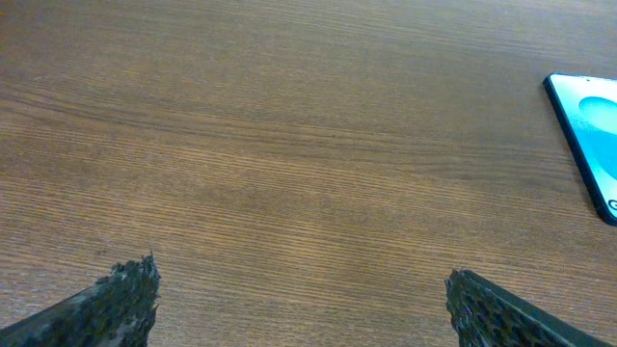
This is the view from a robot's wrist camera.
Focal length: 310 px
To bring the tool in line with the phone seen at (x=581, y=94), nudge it right.
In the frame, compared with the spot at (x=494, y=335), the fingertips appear higher.
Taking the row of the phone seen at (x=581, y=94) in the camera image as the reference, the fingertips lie below it.
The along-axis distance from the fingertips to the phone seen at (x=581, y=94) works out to 22cm.
